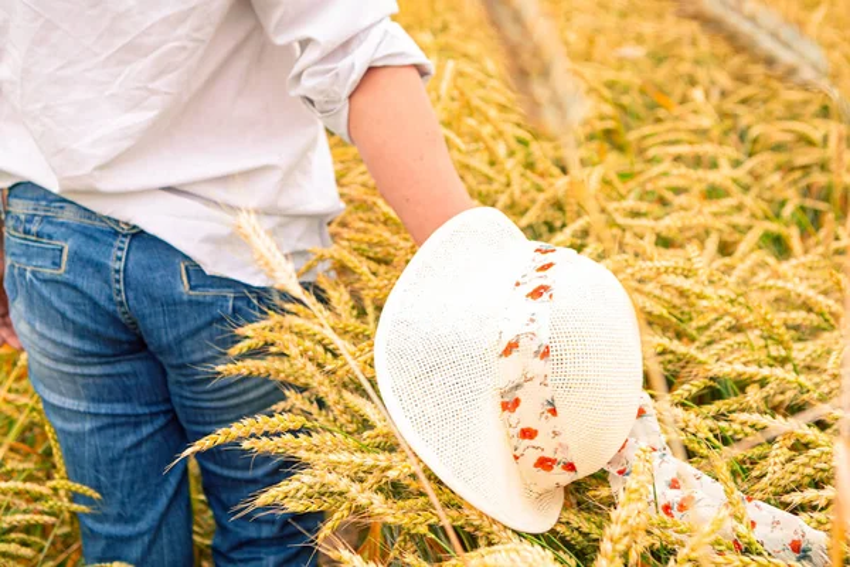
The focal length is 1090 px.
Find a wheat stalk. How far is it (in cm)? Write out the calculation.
Pixel: (299, 294)
Endpoints: (242, 211), (461, 557)
Size in pixels = √((461 − 242)² + (557 − 211)²) = 409 px
Physical size ≈ 37.3 cm
Distance = focal length × physical size ÷ size in pixels = 1090 × 37.3 ÷ 409 = 99.4 cm
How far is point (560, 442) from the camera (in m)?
1.039
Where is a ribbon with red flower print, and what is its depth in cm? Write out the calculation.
Pixel: (533, 376)
Endpoints: (536, 243), (539, 492)
Size in pixels = √((539 − 536)² + (492 − 243)²) = 249 px
Physical size ≈ 23.6 cm
Distance = focal length × physical size ÷ size in pixels = 1090 × 23.6 ÷ 249 = 103.3 cm
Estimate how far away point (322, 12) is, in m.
1.081
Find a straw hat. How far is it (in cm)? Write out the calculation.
Pixel: (509, 365)
Endpoints: (461, 214), (554, 520)
Size in pixels = √((554 − 461)² + (520 − 214)²) = 320 px
Physical size ≈ 30.3 cm
Distance = focal length × physical size ÷ size in pixels = 1090 × 30.3 ÷ 320 = 103.2 cm
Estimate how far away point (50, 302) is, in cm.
128.5
